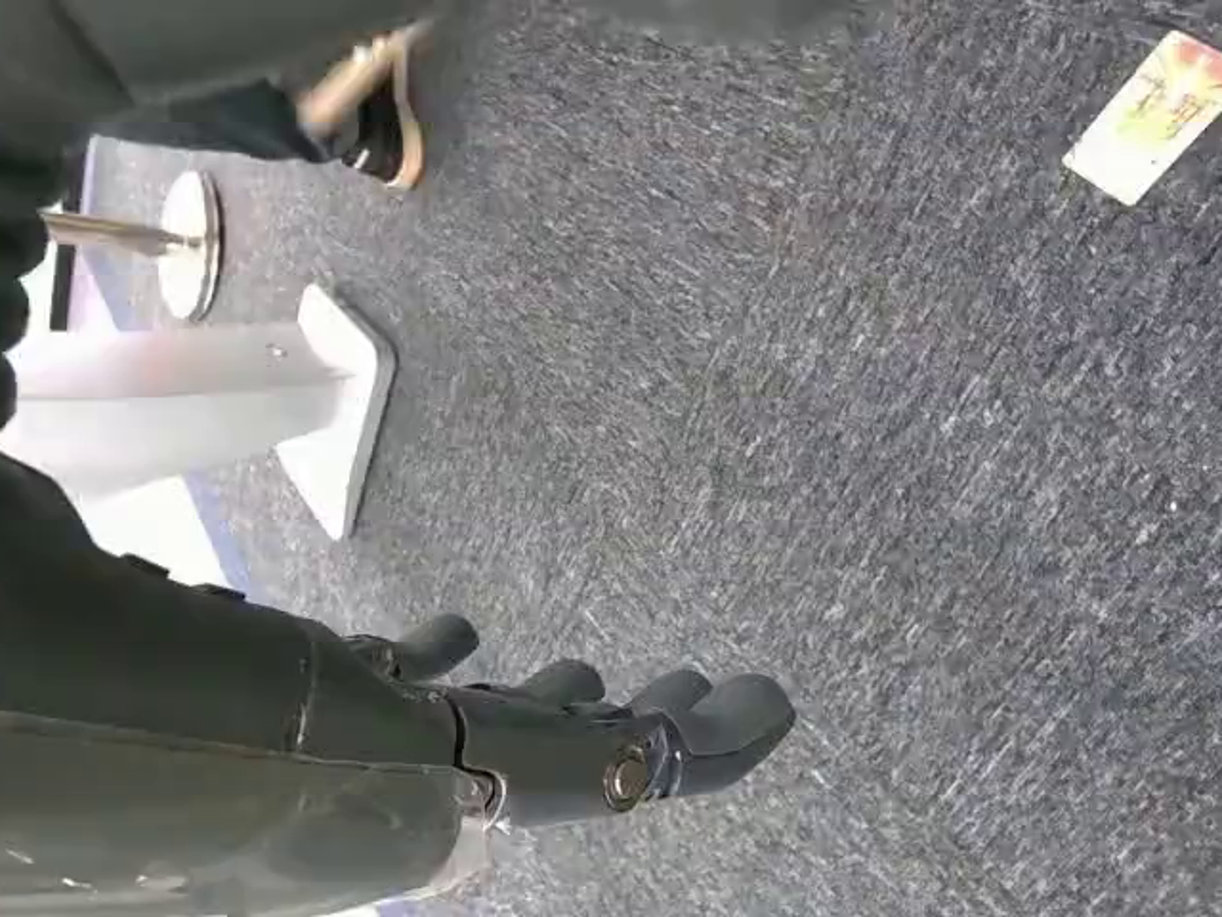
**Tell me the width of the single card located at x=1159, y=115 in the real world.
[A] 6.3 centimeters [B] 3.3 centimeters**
A

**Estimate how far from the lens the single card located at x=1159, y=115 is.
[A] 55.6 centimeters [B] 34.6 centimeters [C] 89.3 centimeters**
A

